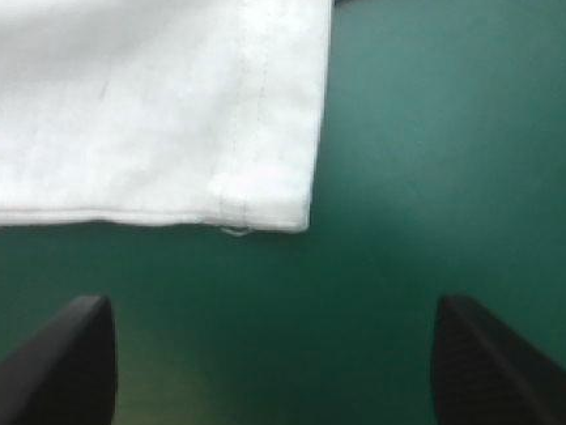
Work out how far pixel (564, 169) is from the camera's viewpoint.
[a] 18.0cm [b] 38.4cm [c] 82.0cm
[a] 18.0cm
how far pixel (8, 32) from pixel (62, 215)
[a] 15.2cm [b] 26.3cm [c] 5.1cm [d] 8.8cm
[c] 5.1cm
Which is nearer in depth, pixel (458, 345) or pixel (472, 68)?
[a] pixel (472, 68) [b] pixel (458, 345)
[b] pixel (458, 345)
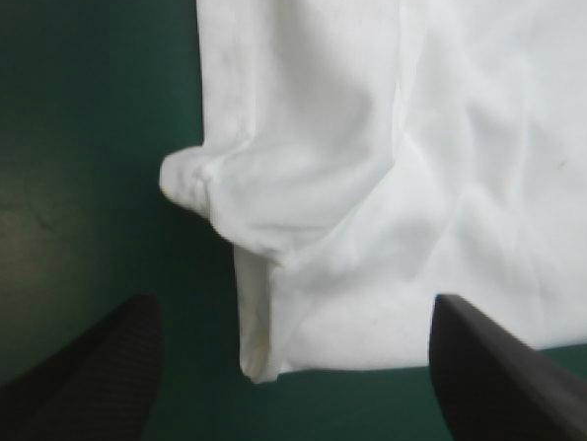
Work out how far pixel (224, 367) is from the camera's viewpoint.
[a] 38.9cm [b] 20.8cm
[b] 20.8cm
how far pixel (447, 221) from pixel (250, 40)
[a] 11.0cm [b] 6.0cm
[a] 11.0cm
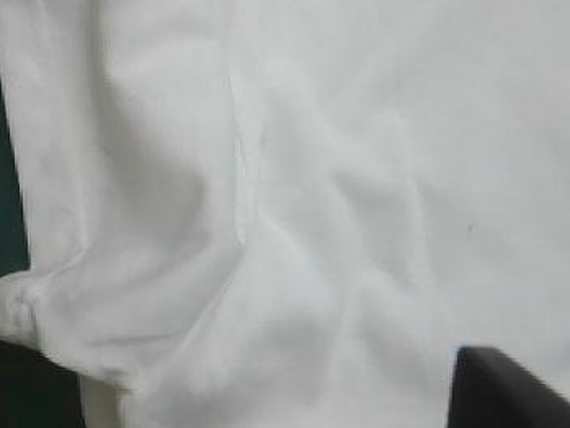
Work out how far pixel (64, 75) is from the camera's viewpoint.
[a] 14.1cm [b] 27.6cm
[b] 27.6cm
how far pixel (64, 75) from pixel (400, 329)
[a] 10.2cm [b] 14.6cm
[b] 14.6cm
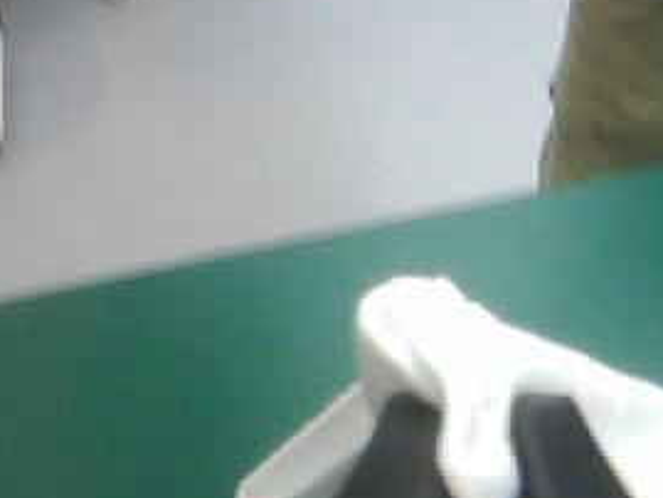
Work out how far pixel (75, 240) is from the camera's viewpoint.
[a] 231.6cm [b] 128.6cm
[a] 231.6cm
how far pixel (316, 159) from pixel (173, 18)
[a] 26.6cm [b] 70.6cm [c] 114.9cm [d] 43.3cm
[b] 70.6cm
